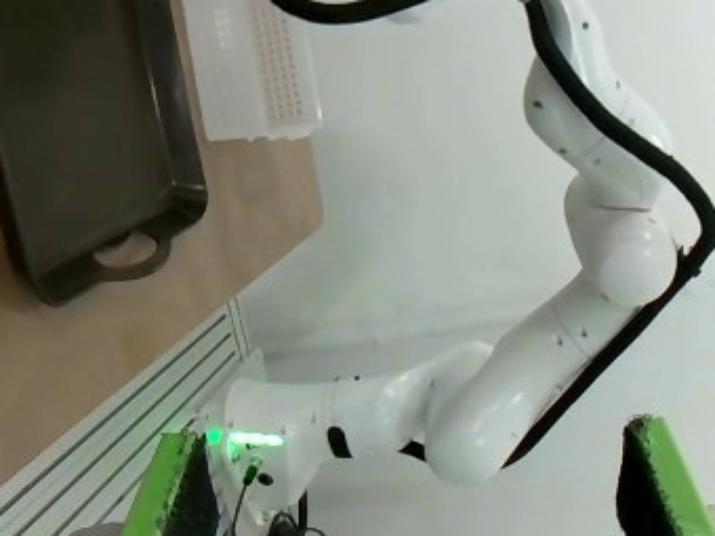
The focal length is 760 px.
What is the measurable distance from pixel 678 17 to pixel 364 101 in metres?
0.748

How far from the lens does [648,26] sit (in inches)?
59.87

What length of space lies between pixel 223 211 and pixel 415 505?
4.602ft

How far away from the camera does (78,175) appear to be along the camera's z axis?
563mm

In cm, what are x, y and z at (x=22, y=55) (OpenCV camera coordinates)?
(-24.3, -14.9, 50.0)

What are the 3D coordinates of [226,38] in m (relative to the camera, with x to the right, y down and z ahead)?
(-0.140, -0.239, 0.772)

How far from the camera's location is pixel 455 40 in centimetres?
166.3

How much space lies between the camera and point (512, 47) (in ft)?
5.347

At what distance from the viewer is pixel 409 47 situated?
169.8 centimetres

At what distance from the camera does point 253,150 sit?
92.2 cm

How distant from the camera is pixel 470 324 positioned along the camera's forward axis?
186.2 centimetres

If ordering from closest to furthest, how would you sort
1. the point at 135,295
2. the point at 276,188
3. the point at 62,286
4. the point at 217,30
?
the point at 62,286
the point at 135,295
the point at 217,30
the point at 276,188

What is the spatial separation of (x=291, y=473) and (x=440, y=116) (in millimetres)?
952

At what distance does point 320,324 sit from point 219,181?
46.59 inches

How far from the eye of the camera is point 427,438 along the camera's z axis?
1.009 m

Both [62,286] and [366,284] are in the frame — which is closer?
[62,286]

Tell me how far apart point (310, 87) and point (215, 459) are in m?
0.520

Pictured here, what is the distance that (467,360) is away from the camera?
108.4cm

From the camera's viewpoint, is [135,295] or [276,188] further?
[276,188]

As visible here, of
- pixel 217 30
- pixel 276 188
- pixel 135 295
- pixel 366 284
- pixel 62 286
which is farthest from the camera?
pixel 366 284

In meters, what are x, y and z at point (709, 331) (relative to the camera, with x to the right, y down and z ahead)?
(0.833, 0.160, 1.681)

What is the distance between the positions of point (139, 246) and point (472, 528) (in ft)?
5.243

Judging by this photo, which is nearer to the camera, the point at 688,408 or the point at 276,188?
the point at 276,188
